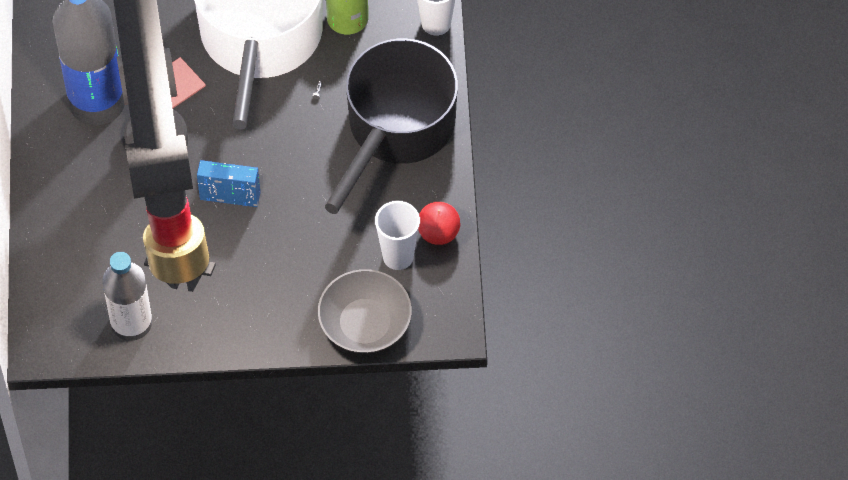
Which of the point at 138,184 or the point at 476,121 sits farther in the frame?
the point at 476,121

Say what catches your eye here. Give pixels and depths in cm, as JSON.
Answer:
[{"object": "pot", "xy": [397, 107], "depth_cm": 483.8}, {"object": "cup", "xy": [397, 233], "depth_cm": 469.7}]

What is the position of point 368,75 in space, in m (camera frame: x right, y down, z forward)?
(-0.086, -0.255, 4.838)

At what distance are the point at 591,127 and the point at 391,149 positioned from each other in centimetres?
114.4

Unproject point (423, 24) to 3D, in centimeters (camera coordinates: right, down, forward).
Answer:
(-0.1, -33.8, 489.5)

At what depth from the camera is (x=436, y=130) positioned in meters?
4.740

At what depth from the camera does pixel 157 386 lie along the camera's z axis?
5580mm

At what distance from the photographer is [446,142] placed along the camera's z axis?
189.25 inches

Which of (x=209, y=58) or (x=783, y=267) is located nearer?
(x=209, y=58)

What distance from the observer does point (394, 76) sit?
15.964ft

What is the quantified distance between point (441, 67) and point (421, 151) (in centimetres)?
13.8

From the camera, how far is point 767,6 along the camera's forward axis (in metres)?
5.970

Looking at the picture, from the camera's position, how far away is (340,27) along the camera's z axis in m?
4.888

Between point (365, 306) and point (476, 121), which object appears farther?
point (476, 121)

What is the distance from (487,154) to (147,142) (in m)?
1.741

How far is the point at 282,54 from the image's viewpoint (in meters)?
4.823

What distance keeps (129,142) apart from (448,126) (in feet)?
1.603

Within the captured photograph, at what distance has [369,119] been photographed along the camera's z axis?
4.828 meters
